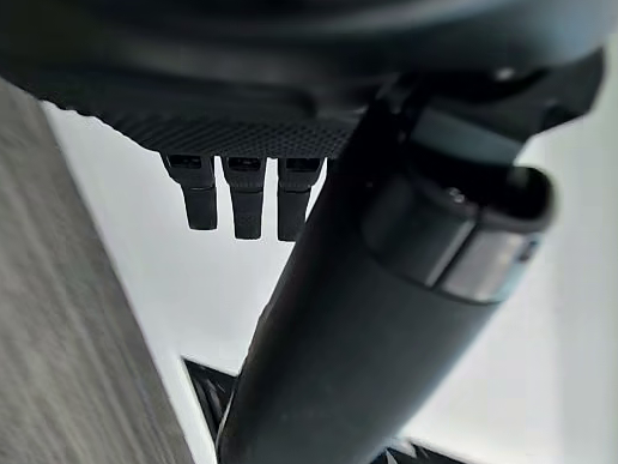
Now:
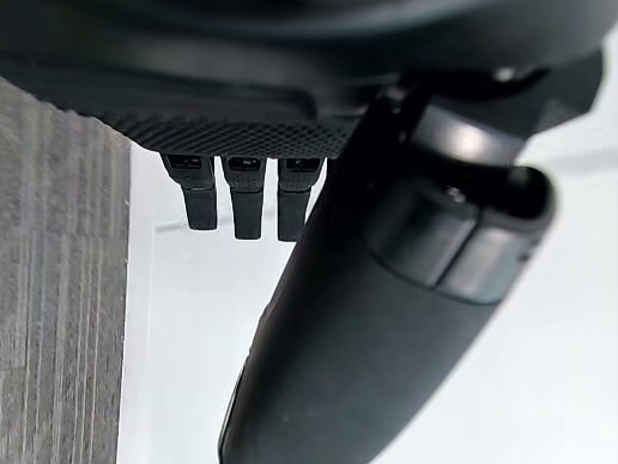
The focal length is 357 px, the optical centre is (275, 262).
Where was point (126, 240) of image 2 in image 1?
[65, 148]
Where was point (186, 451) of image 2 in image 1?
[194, 321]
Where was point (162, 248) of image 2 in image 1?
[101, 145]
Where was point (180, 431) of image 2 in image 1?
[183, 307]
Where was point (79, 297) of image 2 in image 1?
[44, 219]
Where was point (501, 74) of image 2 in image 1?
on the gripper
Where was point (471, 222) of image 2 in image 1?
on the gripper
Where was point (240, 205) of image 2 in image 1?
on the gripper
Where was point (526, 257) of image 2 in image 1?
on the gripper
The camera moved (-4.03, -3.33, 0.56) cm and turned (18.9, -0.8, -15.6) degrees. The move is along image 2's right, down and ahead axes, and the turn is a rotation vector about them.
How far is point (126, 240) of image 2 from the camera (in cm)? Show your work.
Match in image 1: (65, 148)
Lens distortion: small
Corrected for the turn = (65, 148) rotated by (-18.9, 0.8, 15.6) degrees = (106, 221)
Shift in x = 106 - 126 = -20 px
Pixels from centre = 106 - 275 = -169 px
Depth = (focal length * move right - pixels from centre * move ahead) / shift = (357 * (-4.03) - (-169) * 0.56) / (-20) = (-1438.71 - (-94.64)) / (-20) = -1344.07 / (-20) = 67.2 cm
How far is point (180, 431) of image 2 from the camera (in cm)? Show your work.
Match in image 1: (183, 307)
Lens distortion: small
Corrected for the turn = (183, 307) rotated by (-18.9, 0.8, 15.6) degrees = (154, 405)
Shift in x = 154 - 180 = -26 px
Pixels from centre = 154 - 275 = -121 px
Depth = (focal length * move right - pixels from centre * move ahead) / shift = (357 * (-4.03) - (-121) * 0.56) / (-26) = (-1438.71 - (-67.76)) / (-26) = -1370.95 / (-26) = 52.7 cm
